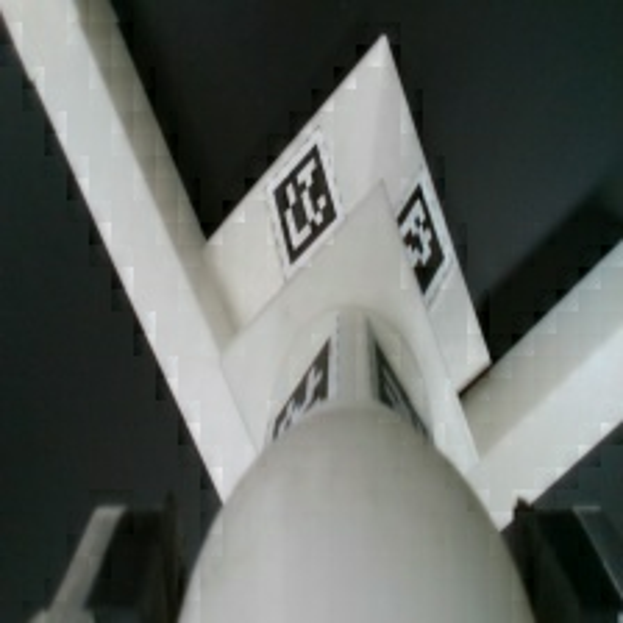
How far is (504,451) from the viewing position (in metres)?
0.17

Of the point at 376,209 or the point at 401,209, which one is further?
the point at 401,209

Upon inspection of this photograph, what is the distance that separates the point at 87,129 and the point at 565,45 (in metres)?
0.18

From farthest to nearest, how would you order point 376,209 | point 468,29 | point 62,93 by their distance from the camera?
point 468,29 > point 62,93 > point 376,209

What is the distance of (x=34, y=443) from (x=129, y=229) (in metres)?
0.10

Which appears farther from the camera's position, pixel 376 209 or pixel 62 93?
pixel 62 93

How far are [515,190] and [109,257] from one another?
0.17m

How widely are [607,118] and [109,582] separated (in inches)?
7.57

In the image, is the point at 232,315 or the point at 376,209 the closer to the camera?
the point at 376,209

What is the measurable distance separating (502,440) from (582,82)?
0.278ft

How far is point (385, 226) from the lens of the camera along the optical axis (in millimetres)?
118

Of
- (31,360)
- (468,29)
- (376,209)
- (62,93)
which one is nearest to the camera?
(376,209)

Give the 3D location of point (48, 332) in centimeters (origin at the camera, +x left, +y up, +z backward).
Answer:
(11.9, -0.7, -19.7)

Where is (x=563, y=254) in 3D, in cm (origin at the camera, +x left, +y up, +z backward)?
(-10.3, 1.2, -18.4)

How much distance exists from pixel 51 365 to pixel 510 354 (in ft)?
0.66

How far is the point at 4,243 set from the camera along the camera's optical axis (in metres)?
0.19

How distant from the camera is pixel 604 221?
0.593ft

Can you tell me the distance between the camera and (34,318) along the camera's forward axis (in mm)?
196

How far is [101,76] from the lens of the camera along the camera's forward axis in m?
0.15

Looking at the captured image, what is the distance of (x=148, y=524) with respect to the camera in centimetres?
7.9

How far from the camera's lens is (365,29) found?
6.70 inches

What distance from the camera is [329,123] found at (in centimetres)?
16.5

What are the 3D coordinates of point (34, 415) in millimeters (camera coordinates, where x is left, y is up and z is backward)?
(131, -29, -205)
